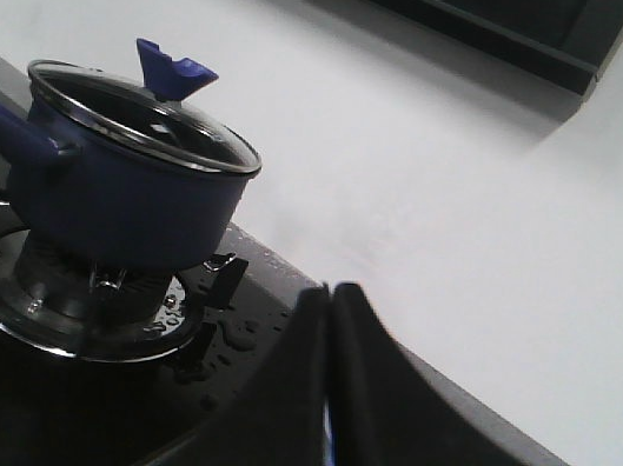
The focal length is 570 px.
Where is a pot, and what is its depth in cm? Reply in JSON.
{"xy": [125, 194], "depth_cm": 36.8}
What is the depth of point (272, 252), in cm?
66.2
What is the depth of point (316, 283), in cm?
67.4
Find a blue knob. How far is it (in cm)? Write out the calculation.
Location: (173, 68)
Edge pixels: (159, 100), (176, 60)
Apparent size = √((176 − 159)² + (100 − 60)²) = 43 px
Real size ≈ 3.3 cm
Depth = focal length × real size ÷ apparent size = 570 × 3.3 ÷ 43 = 43.7 cm
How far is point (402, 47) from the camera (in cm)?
63.5
